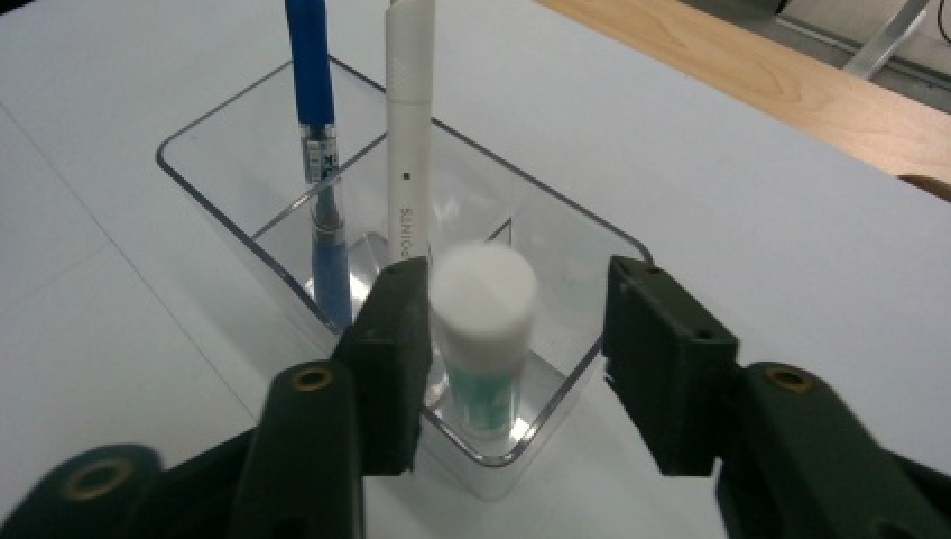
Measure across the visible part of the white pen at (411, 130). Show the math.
Real span ≈ 1.2 cm
Edges: (386, 130), (429, 130)
Span in the image = 429 - 386 = 43 px
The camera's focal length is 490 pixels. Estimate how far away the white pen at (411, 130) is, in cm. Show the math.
Depth = focal length * real span / span in the image = 490 * 1.2 / 43 = 13.7 cm
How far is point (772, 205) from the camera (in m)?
0.245
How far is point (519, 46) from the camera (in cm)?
31.6
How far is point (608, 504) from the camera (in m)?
0.177
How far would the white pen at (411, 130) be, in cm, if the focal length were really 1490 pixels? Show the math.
Depth = focal length * real span / span in the image = 1490 * 1.2 / 43 = 41.6 cm
